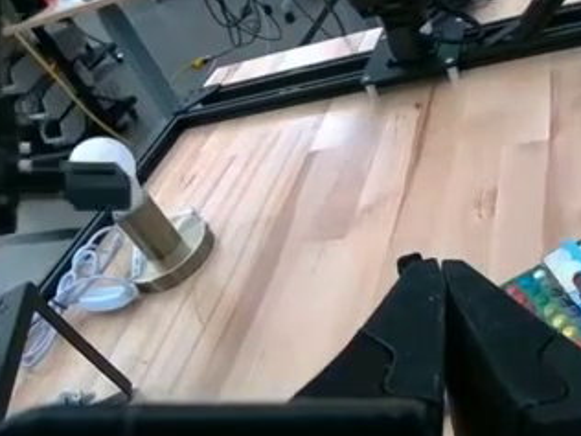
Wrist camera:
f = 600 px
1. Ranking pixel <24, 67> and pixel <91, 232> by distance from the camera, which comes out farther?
Pixel <24, 67>.
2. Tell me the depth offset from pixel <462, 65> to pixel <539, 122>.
About -130 millimeters.
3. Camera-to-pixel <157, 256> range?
About 635 millimeters.
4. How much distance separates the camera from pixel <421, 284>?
About 92 millimeters.
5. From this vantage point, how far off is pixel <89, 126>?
About 3158 millimeters.
